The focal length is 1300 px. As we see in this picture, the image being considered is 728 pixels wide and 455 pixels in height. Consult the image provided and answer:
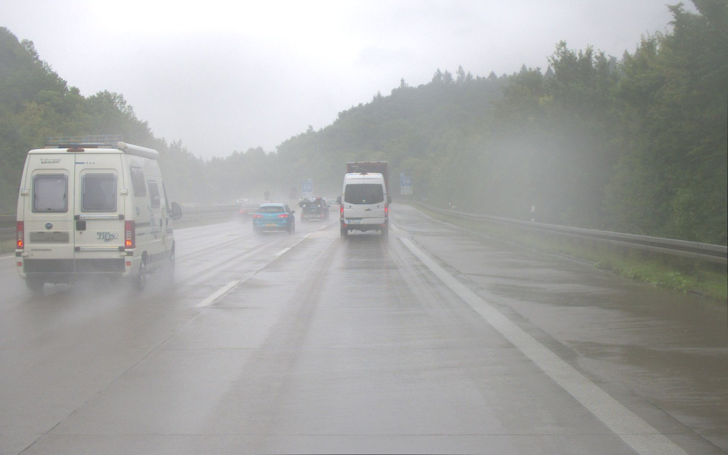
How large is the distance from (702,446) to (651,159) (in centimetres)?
3555

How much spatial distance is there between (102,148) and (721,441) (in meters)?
13.6

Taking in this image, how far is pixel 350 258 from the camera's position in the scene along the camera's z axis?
52.0 metres

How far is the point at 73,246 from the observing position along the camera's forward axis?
20.0 metres

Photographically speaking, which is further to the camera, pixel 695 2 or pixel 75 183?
pixel 695 2

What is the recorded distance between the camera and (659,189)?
40.6 m

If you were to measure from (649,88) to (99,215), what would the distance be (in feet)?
89.5

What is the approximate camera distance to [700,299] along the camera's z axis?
2121 cm

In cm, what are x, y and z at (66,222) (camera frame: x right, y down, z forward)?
(-453, 0, 1997)

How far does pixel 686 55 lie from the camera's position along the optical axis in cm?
3654

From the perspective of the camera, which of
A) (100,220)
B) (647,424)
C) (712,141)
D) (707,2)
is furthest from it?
(712,141)

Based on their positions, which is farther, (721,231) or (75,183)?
(721,231)

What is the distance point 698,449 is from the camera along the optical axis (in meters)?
8.27

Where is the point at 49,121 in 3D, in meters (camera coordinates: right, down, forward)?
(-4.78, -1.55, 19.91)

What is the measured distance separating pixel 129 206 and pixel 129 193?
20cm

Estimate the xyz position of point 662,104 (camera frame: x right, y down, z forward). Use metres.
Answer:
(9.92, -3.87, 42.85)

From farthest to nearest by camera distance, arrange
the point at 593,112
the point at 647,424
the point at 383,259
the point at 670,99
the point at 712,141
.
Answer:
the point at 593,112
the point at 383,259
the point at 670,99
the point at 712,141
the point at 647,424

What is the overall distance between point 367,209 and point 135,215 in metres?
32.0

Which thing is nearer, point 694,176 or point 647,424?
point 647,424

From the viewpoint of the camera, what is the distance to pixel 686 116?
129 ft

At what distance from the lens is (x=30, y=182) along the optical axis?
20.1m

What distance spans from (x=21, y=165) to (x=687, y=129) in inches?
934

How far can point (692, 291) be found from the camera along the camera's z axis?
21483 millimetres
